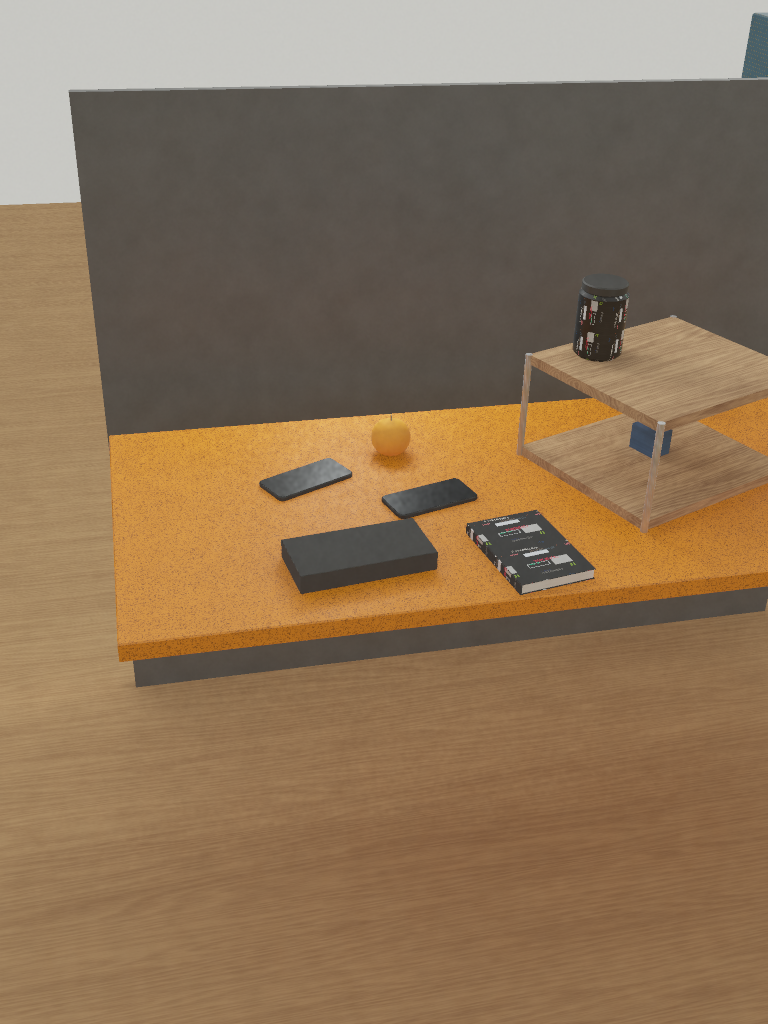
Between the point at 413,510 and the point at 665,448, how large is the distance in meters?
0.471

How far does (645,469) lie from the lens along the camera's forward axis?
1.883 m

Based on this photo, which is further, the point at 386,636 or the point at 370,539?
the point at 386,636

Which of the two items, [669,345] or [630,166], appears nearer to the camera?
[669,345]

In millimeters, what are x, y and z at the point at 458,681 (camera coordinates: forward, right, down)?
(2599, 171, 388)

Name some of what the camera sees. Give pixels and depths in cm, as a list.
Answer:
- box (358, 555): 161.1 cm

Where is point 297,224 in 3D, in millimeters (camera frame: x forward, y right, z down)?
(2100, -160, -532)

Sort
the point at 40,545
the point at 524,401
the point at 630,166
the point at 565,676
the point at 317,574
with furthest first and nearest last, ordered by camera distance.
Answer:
1. the point at 40,545
2. the point at 565,676
3. the point at 630,166
4. the point at 524,401
5. the point at 317,574

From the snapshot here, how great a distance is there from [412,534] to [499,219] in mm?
811

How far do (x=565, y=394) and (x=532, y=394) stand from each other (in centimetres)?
7.5

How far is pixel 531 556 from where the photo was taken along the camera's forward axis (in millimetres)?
1644

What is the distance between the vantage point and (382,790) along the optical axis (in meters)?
2.297

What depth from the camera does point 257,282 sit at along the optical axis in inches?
84.24

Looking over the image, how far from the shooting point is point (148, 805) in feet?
7.369

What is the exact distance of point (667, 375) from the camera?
5.901 feet

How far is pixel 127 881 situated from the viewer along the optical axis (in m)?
2.083

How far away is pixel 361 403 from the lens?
231.8 cm

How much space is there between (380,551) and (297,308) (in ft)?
2.418
